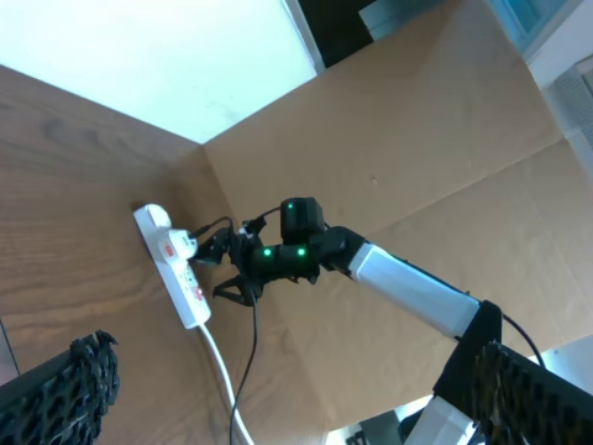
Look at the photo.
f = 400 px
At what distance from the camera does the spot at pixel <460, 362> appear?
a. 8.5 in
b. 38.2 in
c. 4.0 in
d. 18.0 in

d

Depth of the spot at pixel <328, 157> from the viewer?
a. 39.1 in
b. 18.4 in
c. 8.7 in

a

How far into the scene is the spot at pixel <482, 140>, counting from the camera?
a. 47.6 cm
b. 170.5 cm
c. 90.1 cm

c

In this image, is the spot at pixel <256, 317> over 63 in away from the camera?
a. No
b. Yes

a

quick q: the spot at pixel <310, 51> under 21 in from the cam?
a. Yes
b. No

b

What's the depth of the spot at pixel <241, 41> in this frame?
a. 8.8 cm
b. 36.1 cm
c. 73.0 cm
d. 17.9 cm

c

